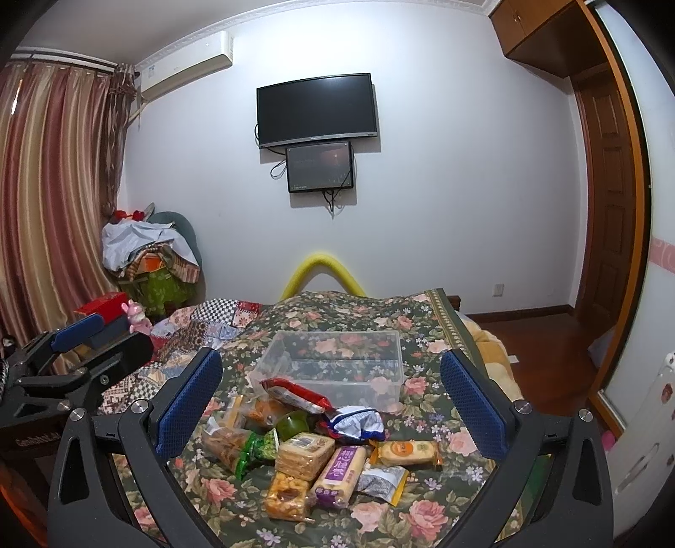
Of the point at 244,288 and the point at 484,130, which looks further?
the point at 244,288

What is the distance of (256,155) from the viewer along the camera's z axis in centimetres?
153.9

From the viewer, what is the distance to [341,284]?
1.741 m

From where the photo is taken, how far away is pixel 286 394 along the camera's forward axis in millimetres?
343

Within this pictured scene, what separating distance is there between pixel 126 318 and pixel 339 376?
3.567ft

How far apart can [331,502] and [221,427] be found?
0.194 metres

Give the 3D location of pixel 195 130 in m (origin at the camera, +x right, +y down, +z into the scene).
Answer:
(-1.000, -1.102, 1.515)

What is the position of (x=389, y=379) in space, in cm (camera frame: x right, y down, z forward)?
(11.7, 19.8, 48.1)

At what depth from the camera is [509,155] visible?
1318 mm

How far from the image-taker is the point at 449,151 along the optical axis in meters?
1.387

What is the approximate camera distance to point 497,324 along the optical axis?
169.1 cm

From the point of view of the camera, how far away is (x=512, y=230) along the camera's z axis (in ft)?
4.865

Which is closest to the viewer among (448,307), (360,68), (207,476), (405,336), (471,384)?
(471,384)

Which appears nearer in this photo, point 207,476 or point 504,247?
point 207,476

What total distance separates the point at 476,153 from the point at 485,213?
16.08 inches

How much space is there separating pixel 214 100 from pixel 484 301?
2469 millimetres

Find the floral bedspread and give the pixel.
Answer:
[425, 514]

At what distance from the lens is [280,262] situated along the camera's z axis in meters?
1.745
